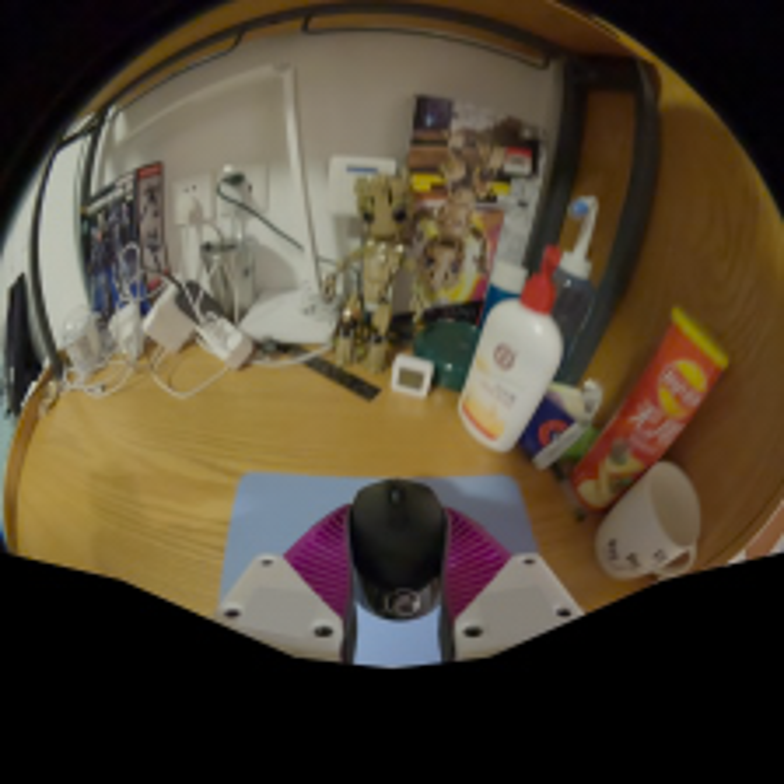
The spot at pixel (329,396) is 0.0 cm above the table.
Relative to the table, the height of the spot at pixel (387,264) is 11.5 cm.
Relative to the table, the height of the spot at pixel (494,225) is 17.8 cm.
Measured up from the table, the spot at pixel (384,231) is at 15.8 cm.
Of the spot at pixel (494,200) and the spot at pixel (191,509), the spot at pixel (494,200) is higher.
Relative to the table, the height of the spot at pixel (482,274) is 9.9 cm.
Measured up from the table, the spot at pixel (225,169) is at 24.9 cm.
